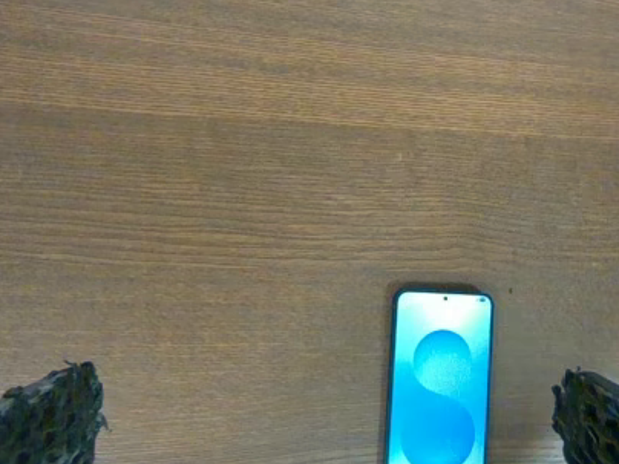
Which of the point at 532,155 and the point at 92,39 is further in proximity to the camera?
the point at 532,155

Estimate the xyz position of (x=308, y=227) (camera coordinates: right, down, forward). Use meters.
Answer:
(0.000, -0.003, 0.361)

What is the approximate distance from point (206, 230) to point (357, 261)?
0.362 feet

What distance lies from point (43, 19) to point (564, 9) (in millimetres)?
397

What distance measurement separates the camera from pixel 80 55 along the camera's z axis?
1.135 ft

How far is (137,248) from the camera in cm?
34.6

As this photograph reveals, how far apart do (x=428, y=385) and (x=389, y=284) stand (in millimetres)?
78

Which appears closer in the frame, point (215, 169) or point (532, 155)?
point (215, 169)

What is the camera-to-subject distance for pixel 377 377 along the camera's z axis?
1.189 feet

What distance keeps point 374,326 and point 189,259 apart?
0.461 ft

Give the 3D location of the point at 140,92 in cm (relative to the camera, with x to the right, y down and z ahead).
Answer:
(-11.7, -9.7, 35.0)

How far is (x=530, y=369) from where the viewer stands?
377 millimetres

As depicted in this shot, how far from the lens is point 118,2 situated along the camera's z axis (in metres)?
0.350

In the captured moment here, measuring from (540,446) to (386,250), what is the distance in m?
0.194

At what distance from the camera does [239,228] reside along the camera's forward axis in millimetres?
355

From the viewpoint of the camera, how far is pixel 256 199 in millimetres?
357

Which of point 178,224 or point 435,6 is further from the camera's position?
point 435,6

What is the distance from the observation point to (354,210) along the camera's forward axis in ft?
1.199

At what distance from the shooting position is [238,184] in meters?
0.356

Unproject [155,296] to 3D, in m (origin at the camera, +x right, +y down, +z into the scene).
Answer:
(-0.104, 0.044, 0.346)

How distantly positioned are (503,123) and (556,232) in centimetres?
9.7
